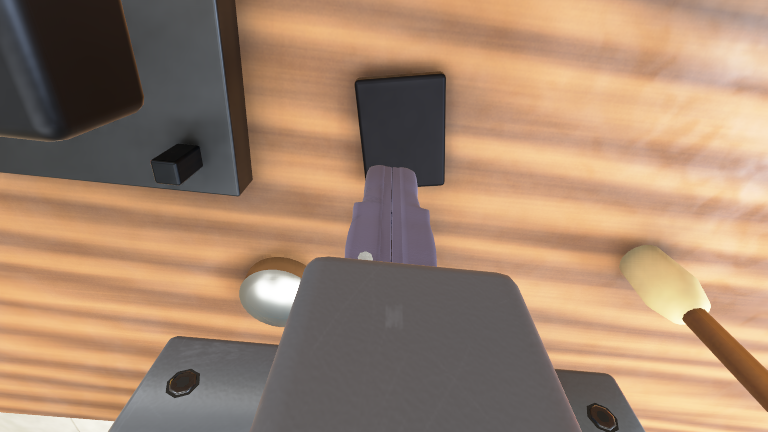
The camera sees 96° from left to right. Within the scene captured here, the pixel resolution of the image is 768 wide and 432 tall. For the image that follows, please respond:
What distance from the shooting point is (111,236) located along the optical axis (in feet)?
1.02

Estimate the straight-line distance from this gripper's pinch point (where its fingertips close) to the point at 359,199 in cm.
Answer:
12.0

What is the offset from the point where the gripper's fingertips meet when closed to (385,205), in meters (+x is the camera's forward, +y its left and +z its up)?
(-0.037, 0.002, -0.012)

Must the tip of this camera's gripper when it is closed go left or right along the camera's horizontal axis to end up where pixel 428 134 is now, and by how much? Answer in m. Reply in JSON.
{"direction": "right", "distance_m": 0.028}

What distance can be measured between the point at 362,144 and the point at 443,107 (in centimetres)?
6.1

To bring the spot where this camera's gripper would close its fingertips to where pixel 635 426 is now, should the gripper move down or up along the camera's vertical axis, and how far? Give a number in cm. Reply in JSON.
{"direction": "down", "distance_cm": 5.0}

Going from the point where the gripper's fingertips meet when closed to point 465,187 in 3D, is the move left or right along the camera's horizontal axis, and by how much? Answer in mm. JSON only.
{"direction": "right", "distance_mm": 62}

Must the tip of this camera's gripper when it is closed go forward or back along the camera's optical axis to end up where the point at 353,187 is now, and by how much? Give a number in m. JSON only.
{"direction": "forward", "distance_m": 0.113}

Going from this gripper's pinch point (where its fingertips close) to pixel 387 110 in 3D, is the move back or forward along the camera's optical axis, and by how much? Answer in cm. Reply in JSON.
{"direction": "forward", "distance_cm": 6.7}

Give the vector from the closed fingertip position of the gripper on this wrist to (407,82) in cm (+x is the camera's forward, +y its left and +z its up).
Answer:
(5.8, -1.2, 7.0)

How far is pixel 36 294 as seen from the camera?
349 mm

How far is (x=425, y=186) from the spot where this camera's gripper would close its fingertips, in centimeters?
10.1

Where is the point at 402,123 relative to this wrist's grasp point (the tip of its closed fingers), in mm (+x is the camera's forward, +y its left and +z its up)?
(71, -10, 47)

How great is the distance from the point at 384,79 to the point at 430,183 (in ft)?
0.27

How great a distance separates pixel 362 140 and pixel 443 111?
0.193 ft

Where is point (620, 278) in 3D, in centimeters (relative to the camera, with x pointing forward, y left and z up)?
(32.2, -21.8, -5.8)

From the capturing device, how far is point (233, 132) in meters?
0.23

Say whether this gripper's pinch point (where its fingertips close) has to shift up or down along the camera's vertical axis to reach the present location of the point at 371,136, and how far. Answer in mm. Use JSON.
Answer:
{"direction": "up", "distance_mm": 40}

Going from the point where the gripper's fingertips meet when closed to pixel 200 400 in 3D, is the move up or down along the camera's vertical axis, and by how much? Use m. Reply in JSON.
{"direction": "down", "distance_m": 0.044}

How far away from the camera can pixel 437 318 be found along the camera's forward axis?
42 millimetres
